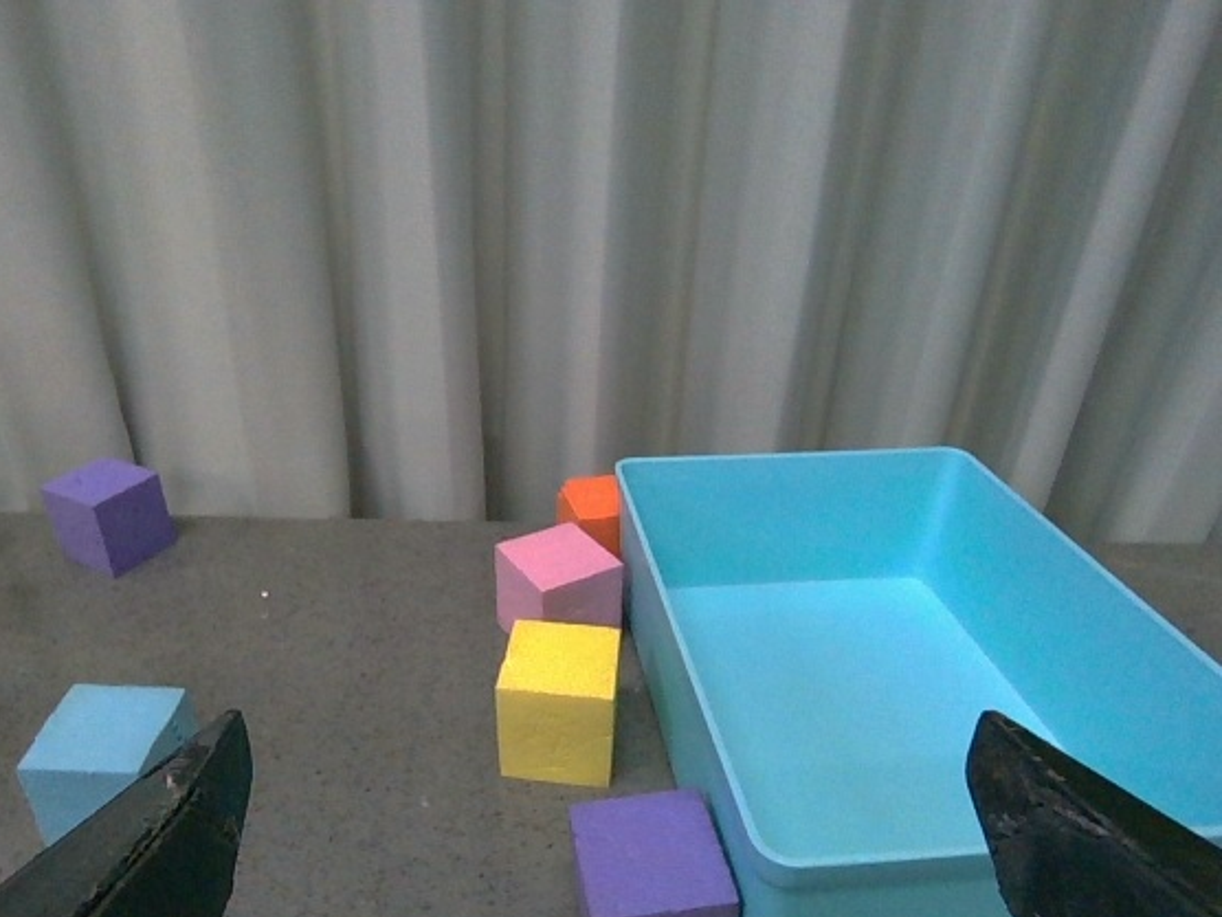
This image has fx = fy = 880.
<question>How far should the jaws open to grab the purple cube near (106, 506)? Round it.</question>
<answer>approximately 0.08 meters</answer>
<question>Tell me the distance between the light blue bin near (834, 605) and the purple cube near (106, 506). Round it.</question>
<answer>approximately 0.52 meters</answer>
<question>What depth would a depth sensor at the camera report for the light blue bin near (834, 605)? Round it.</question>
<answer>approximately 0.60 meters</answer>
